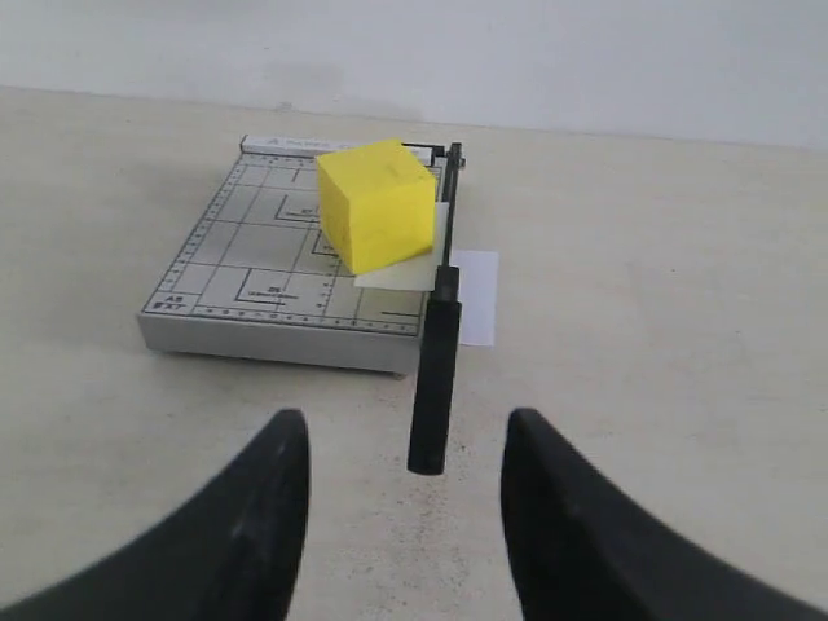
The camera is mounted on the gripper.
Query: Which lies nearer to the arm's fingertips, the white paper at <479, 299> or the cutter blade at <436, 369>?
Result: The cutter blade is the closer one.
Query: What is the lateral distance, with direction, from the gripper tips to the yellow cube at <377, 202>?
Result: Roughly 18 mm left for the yellow cube at <377, 202>.
Query: Q: how far are the fingertips from the grey trimmer board at <260, 265>?
Result: About 331 mm from the grey trimmer board at <260, 265>.
Query: Advance the TCP 200 mm along its approach direction: would it remain short of the yellow cube at <377, 202>?
Result: Yes
